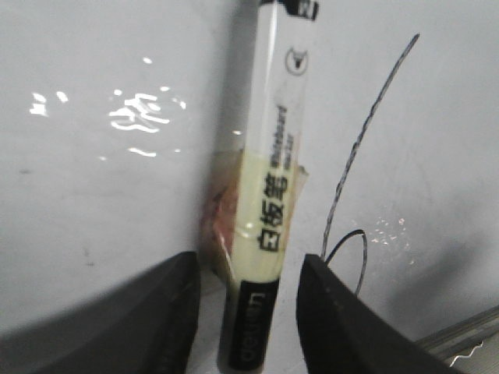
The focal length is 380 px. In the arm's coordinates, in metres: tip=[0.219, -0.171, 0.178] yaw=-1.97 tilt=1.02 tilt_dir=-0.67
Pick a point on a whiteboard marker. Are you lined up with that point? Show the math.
Whiteboard marker: pixel (270, 202)
Going straight down, the gripper lands at: (248, 280)
Gap right in the picture ≈ -0.006 m (measured in the arm's xy plane; from this camera angle, the point appears right of the landing spot)
Gap up in the picture ≈ 0.013 m
Picture right, in the arm's axes = (cos(yaw), sin(yaw)) = (cos(-1.97), sin(-1.97)) = (-0.389, -0.921)
Picture up, in the arm's axes = (-sin(yaw), cos(yaw)) = (0.921, -0.389)
Move = gap right × picture right + gap up × picture up = -0.006 × (-0.389, -0.921) + 0.013 × (0.921, -0.389) = (0.014, 0.000) m
Target = tip + move = (0.219, -0.171) + (0.014, 0.000) = (0.233, -0.171) m
Distance to move = √(0.014² + 0.000²) = 0.014 m
Lined up (within 0.02 m)? 0.014 < 0.02, so yes
